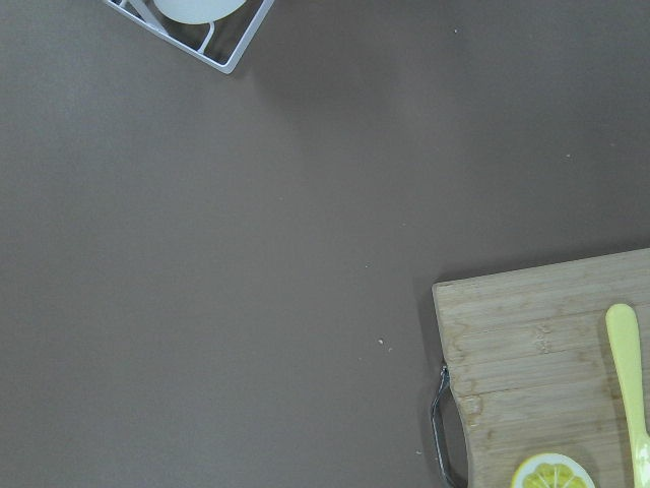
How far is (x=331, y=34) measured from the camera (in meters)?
0.388

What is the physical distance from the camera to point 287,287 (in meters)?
0.378

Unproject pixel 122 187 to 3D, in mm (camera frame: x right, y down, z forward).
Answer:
(-167, -49, 390)

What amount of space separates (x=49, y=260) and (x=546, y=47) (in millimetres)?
440

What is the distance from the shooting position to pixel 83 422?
0.380m

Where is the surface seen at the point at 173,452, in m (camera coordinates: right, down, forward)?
(-0.121, 0.164, 0.375)

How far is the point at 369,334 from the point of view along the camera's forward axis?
372 mm

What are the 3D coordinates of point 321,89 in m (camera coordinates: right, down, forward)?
(-0.003, -0.128, 0.385)

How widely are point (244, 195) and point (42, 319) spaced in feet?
0.640

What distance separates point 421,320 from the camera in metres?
0.370

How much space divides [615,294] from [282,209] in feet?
0.850

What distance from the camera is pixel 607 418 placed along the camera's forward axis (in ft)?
1.120

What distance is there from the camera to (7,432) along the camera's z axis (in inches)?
15.08

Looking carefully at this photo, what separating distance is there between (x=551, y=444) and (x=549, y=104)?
259 mm

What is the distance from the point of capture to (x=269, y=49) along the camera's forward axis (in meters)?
0.390

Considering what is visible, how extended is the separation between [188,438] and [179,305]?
10.5 cm

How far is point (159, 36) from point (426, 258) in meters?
0.287

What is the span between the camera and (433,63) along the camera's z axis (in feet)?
1.252

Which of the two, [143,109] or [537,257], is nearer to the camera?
[537,257]
